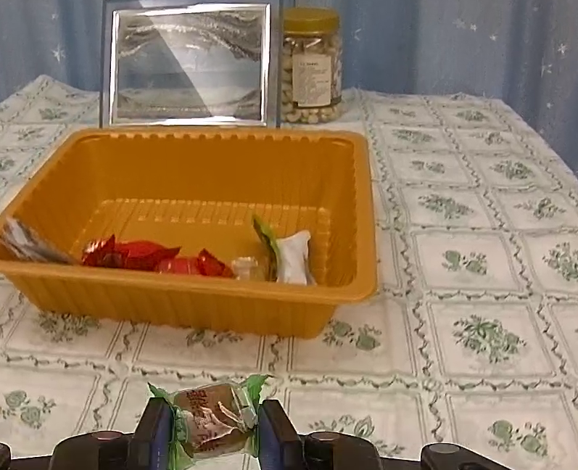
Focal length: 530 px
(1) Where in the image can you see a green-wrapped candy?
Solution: (213, 420)
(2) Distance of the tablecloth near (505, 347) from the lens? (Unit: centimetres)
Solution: Close to 34.8 centimeters.
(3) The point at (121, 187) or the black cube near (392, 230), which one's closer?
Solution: This image doesn't seem to have a black cube in it.
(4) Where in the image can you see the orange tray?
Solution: (353, 217)
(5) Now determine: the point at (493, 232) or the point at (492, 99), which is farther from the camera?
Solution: It would be the point at (492, 99).
